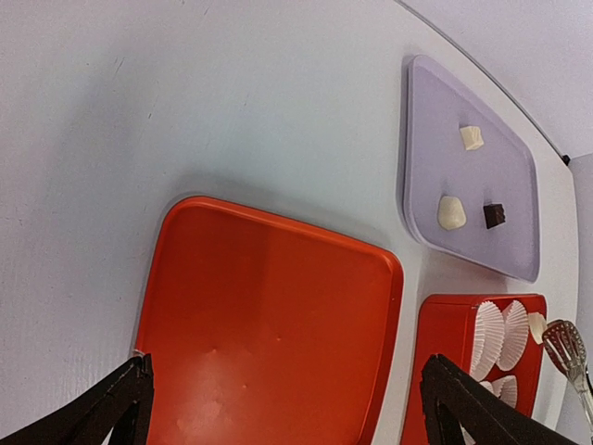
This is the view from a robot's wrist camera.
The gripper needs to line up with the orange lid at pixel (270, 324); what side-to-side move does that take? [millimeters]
11 mm left
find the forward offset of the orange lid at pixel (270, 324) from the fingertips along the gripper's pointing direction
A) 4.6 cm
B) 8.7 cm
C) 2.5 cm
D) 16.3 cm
B) 8.7 cm
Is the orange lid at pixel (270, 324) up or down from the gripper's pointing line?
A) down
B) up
A) down
